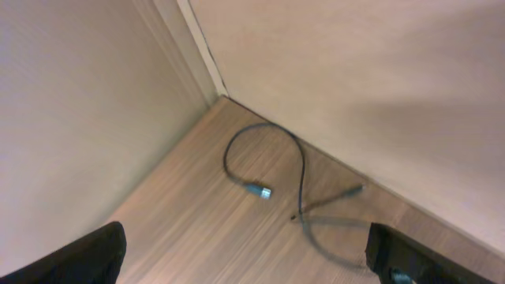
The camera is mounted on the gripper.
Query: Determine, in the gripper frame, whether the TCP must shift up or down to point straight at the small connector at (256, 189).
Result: Down
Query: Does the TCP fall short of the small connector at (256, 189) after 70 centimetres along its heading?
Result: No
